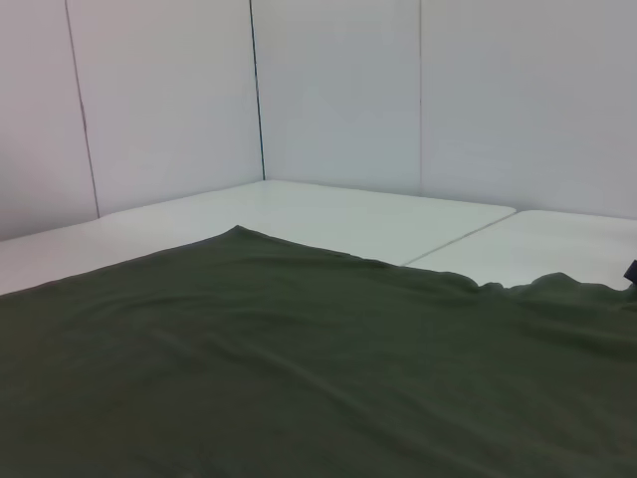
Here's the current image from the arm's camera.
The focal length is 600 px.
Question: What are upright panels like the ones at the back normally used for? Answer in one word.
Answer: Enclosing

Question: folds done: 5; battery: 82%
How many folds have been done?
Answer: 5 folds have been done.

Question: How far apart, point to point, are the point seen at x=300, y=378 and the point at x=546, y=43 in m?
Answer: About 0.672 m, straight-line.

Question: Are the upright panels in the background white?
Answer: Yes, they are white.

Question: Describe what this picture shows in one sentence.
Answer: A dark green cloth is spread over a white surface, with plain white panels standing behind it.

